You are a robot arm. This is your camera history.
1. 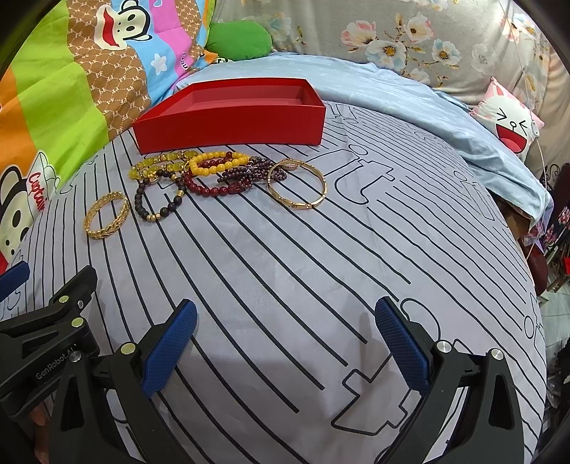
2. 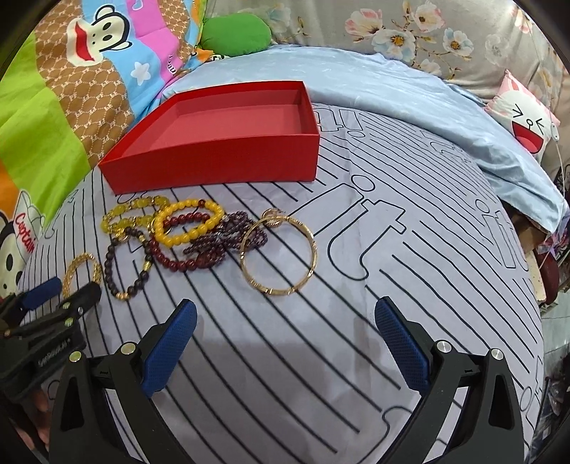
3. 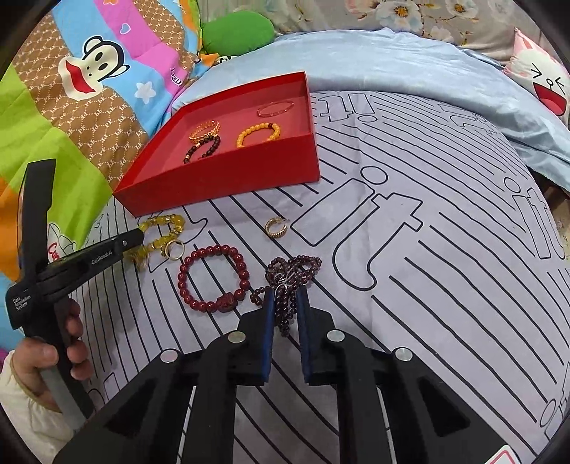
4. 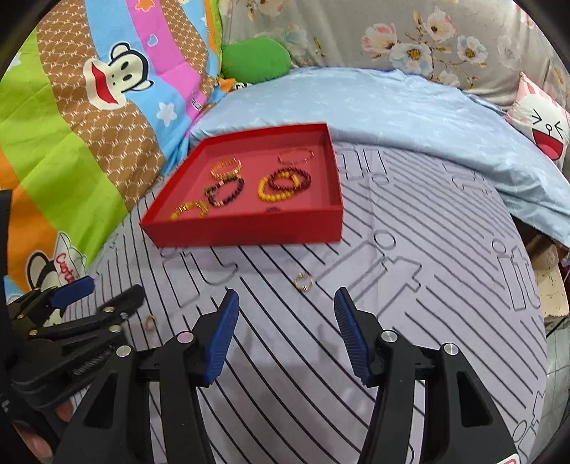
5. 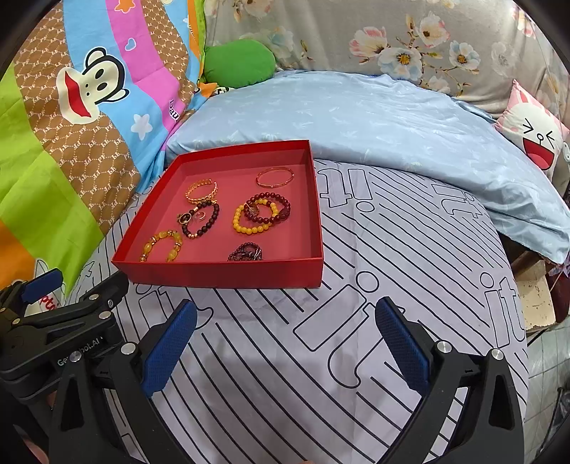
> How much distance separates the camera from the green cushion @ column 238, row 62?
712 millimeters
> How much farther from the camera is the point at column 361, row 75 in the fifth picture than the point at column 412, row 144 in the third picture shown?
570 millimeters
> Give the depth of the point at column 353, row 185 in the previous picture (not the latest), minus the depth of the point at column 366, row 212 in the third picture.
129 millimeters
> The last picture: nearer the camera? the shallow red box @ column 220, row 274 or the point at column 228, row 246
The shallow red box @ column 220, row 274
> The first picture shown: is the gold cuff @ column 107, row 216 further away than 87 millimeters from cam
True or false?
True
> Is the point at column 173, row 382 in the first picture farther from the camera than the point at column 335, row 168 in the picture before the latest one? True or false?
False
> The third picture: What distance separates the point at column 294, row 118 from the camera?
277 millimeters
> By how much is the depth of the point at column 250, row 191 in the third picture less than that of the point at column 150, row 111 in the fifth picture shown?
164 millimeters
